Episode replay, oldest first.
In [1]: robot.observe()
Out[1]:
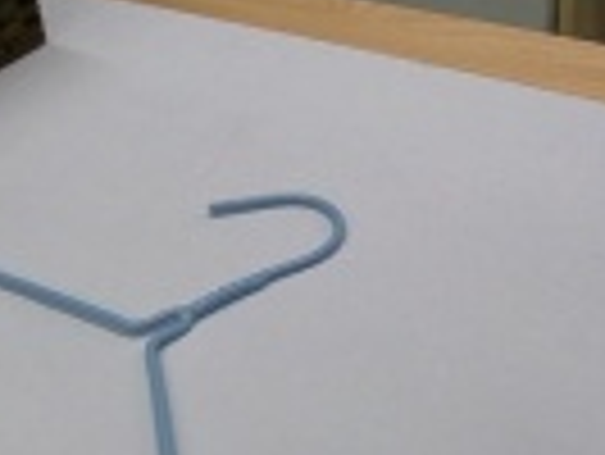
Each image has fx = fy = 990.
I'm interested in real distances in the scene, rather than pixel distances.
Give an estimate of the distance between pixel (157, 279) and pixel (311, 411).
Roughly 9.7 centimetres.

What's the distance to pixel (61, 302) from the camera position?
Roughly 37.5 centimetres.

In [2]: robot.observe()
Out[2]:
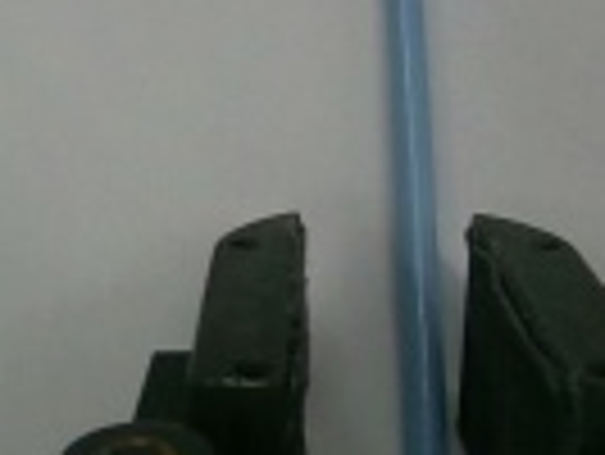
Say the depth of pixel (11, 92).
Roughly 12.0 centimetres.

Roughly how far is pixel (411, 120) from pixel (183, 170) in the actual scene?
Roughly 2.8 centimetres.

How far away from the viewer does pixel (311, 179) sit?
Roughly 11.7 centimetres.

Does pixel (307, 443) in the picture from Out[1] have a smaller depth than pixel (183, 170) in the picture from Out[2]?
No.

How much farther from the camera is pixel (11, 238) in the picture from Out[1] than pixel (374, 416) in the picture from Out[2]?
31.1 centimetres.

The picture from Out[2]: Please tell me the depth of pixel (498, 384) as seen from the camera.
Roughly 8.1 centimetres.

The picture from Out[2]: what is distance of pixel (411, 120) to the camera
Roughly 11.9 centimetres.

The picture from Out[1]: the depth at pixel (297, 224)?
Roughly 40.5 centimetres.

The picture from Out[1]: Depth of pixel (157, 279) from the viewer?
Roughly 38.5 centimetres.

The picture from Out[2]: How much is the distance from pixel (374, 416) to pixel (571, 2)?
Roughly 5.8 centimetres.

